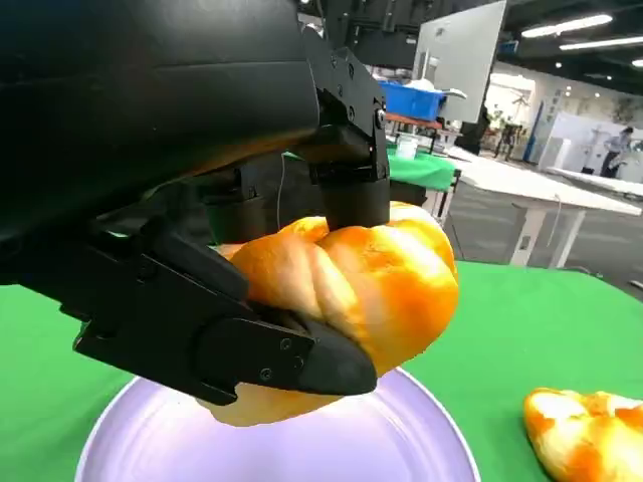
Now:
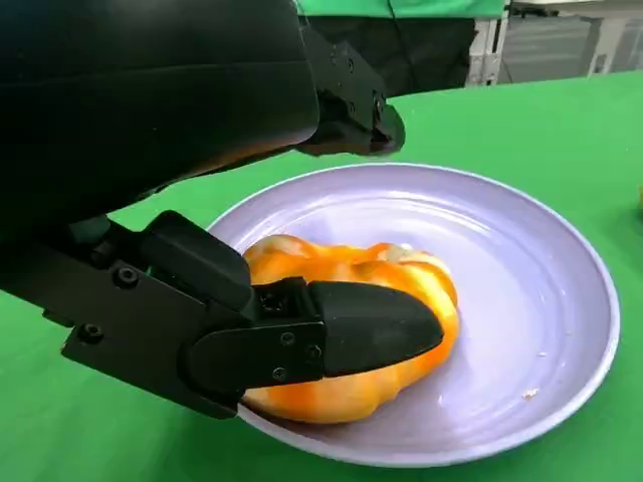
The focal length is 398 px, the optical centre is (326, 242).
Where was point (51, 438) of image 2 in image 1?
out of view
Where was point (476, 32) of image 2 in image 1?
[426, 198]
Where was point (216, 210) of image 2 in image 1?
hidden
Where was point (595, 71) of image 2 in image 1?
[520, 248]
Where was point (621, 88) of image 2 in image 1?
[530, 284]
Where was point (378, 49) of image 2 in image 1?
hidden
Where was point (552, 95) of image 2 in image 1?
[475, 279]
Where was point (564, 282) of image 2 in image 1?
out of view
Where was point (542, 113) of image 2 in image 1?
[463, 297]
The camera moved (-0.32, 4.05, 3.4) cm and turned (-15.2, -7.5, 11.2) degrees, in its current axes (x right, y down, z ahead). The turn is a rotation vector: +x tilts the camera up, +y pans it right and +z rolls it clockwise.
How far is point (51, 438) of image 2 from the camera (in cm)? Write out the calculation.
In image 1: out of view, so can't triangulate
Depth ~ 15.0 cm
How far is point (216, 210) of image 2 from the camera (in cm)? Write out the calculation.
In image 1: hidden, so can't triangulate
Depth ~ 28.9 cm
